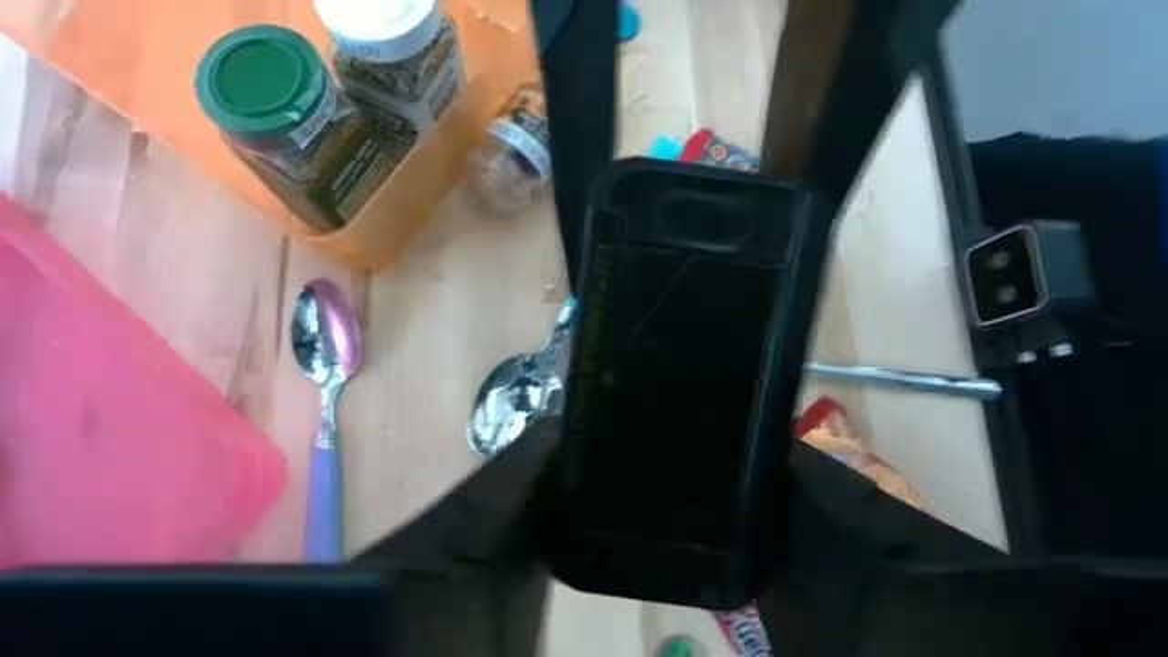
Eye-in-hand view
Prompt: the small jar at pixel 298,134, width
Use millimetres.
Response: 44 millimetres, roughly.

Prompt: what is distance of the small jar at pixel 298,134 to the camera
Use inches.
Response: Approximately 8.3 inches.

